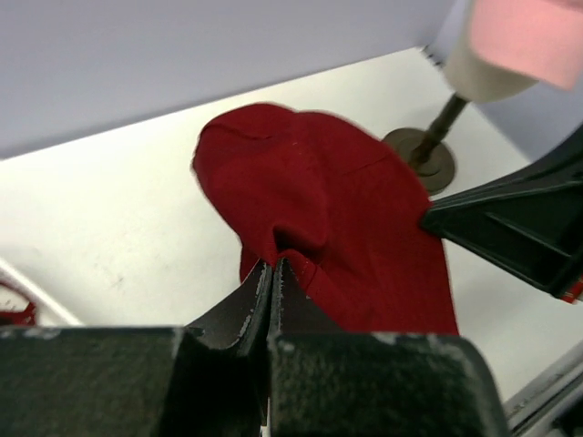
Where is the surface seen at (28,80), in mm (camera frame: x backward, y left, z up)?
(-512, 378, 206)

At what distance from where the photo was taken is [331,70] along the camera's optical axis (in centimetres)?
80.5

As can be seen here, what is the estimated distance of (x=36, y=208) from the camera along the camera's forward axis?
558 mm

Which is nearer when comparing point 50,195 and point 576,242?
point 576,242

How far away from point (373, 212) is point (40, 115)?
1.929ft

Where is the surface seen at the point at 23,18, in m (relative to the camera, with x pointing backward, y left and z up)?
(-0.447, 0.335, 0.257)

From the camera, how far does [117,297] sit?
51.2cm

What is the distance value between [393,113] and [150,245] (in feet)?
1.827

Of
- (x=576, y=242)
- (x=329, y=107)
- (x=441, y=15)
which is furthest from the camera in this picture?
(x=441, y=15)

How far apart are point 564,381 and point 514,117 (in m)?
0.553

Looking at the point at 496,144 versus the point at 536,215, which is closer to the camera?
the point at 536,215

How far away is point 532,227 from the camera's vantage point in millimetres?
205

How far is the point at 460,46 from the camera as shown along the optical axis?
17.48 inches

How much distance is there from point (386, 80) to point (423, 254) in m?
0.697

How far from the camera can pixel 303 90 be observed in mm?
761

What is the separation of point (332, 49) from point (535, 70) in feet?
1.632

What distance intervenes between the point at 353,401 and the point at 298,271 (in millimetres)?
121

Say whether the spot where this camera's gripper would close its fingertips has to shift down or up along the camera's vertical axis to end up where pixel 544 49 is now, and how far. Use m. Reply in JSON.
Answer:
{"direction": "up", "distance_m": 0.185}

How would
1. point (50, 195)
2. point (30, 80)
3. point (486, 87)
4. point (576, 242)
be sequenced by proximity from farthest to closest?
point (50, 195), point (30, 80), point (486, 87), point (576, 242)

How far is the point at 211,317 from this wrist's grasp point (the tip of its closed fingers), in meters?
0.066

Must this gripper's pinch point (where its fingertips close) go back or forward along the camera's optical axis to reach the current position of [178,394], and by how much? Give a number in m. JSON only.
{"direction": "back", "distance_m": 0.116}

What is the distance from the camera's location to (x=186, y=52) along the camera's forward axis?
0.600m

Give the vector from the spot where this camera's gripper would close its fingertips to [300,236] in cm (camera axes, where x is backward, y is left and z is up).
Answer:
(-0.5, -0.9, 1.1)

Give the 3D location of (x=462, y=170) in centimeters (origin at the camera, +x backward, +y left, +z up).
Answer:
(-71.5, -34.6, 10.4)

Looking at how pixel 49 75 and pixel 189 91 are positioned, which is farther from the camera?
pixel 189 91

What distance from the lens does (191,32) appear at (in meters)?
0.573

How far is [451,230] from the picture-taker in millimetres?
216
